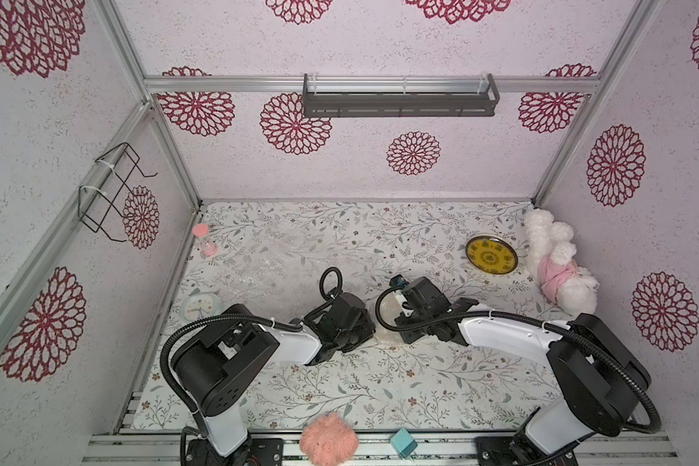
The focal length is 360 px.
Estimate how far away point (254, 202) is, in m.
1.238
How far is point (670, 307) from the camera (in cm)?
77.7
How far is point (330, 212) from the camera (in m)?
1.210
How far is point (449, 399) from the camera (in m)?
0.833
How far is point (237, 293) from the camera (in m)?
0.977
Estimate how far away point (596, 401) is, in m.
0.447
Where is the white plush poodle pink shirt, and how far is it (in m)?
(552, 251), 0.938 m
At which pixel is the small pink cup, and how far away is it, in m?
(209, 248), 1.083 m
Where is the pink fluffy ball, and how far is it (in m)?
(329, 441), 0.723 m
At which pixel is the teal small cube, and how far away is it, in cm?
(403, 442), 76.0 cm
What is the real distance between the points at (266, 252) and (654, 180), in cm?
99.4
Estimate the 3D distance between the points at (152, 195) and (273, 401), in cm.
65.5
